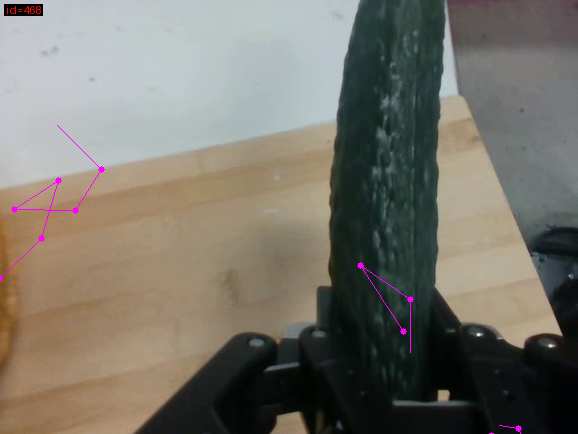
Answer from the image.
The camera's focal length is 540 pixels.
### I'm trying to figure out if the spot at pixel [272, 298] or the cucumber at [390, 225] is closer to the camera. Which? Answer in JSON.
{"result": "cucumber at [390, 225]"}

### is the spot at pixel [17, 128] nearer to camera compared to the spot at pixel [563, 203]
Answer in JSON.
{"result": true}

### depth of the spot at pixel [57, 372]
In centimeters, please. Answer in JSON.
{"result_cm": 32.3}

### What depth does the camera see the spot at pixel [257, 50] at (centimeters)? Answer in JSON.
{"result_cm": 41.4}

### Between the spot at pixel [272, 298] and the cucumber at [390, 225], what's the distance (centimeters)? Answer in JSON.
{"result_cm": 19.9}

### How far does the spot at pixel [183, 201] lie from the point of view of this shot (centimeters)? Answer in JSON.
{"result_cm": 36.1}

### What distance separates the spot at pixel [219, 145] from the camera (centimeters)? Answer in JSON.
{"result_cm": 37.7}

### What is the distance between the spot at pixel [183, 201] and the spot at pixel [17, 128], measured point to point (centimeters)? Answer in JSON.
{"result_cm": 13.7}

